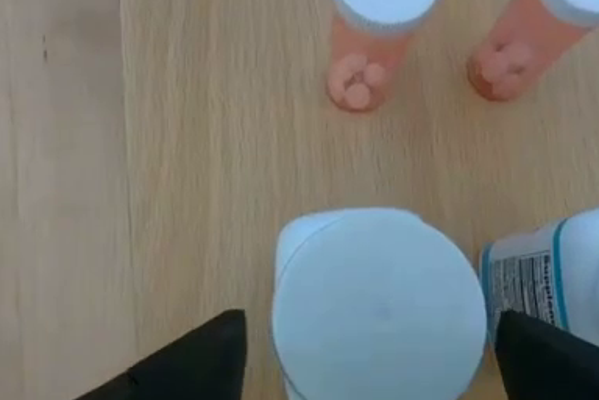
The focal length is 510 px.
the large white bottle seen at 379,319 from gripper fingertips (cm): 2.4
